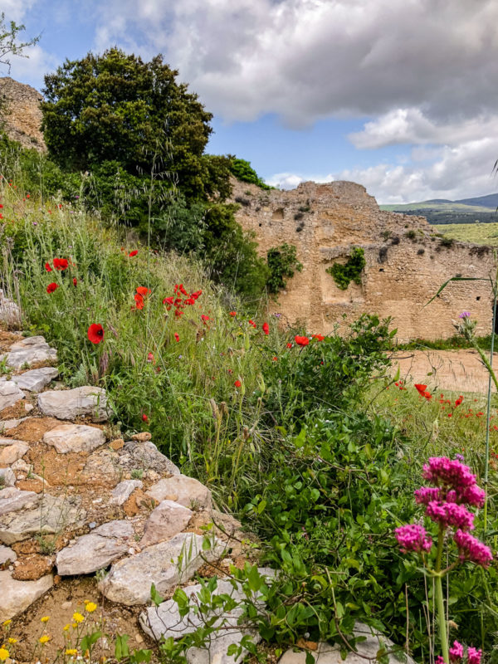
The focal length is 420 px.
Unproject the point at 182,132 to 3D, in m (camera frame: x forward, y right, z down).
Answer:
(11.02, -1.76, -5.25)

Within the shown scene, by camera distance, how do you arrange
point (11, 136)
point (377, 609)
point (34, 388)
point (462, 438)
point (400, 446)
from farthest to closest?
1. point (11, 136)
2. point (462, 438)
3. point (34, 388)
4. point (400, 446)
5. point (377, 609)

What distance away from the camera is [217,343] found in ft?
10.4

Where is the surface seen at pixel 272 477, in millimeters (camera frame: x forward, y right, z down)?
(1759, 99, 611)

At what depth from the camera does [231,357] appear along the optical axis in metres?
2.82

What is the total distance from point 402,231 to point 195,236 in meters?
9.46

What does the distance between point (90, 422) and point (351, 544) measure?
163 cm

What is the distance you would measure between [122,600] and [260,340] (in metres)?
2.99

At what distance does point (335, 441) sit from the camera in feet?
5.87

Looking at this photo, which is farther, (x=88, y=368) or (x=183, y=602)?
(x=88, y=368)

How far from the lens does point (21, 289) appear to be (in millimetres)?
3814

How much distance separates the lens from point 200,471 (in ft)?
7.34

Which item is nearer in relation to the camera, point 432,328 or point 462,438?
point 462,438

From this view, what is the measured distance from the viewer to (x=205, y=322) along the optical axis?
3285 millimetres

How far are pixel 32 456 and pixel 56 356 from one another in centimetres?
111

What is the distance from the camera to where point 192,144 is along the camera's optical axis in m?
11.3

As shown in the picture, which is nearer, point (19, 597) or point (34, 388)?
point (19, 597)

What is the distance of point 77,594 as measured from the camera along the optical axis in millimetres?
1425

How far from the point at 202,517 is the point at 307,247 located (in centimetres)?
1489

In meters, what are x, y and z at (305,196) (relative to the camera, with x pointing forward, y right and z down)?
(16.44, 2.20, -5.32)

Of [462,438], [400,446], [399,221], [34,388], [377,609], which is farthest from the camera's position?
[399,221]

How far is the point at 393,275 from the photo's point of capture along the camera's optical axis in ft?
50.4

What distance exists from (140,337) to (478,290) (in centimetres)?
1558
